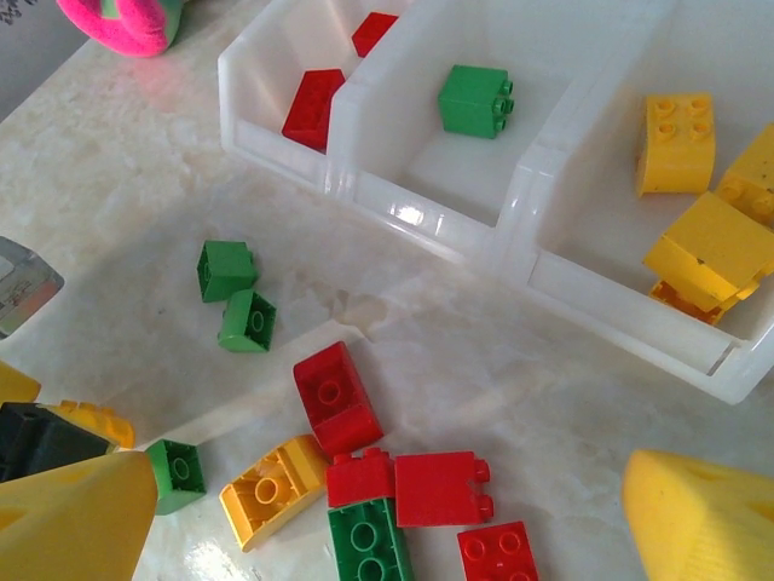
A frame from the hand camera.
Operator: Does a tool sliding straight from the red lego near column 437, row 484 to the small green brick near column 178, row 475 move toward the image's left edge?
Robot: Yes.
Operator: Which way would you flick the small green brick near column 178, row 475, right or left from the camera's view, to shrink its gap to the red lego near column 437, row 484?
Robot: Right.
